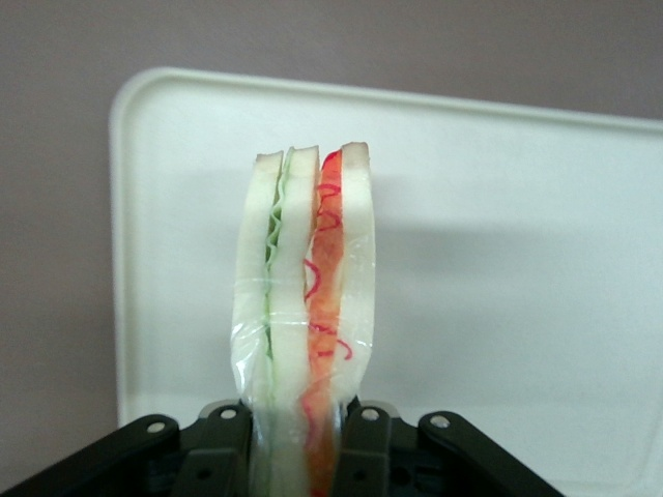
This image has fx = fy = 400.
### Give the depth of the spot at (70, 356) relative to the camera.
Close to 26.7 centimeters.

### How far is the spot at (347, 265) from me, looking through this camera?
It's roughly 12.8 centimeters from the lens.

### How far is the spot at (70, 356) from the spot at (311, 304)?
That's roughly 22.7 centimeters.

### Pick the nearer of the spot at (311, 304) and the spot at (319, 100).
I'd say the spot at (311, 304).

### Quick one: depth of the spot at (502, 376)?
27.6 centimeters.

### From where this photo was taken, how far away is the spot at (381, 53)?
The camera is 22.9 centimeters from the spot at (381, 53).

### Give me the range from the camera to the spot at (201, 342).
Close to 26.3 centimeters.

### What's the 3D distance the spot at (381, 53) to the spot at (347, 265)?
approx 15.7 centimeters

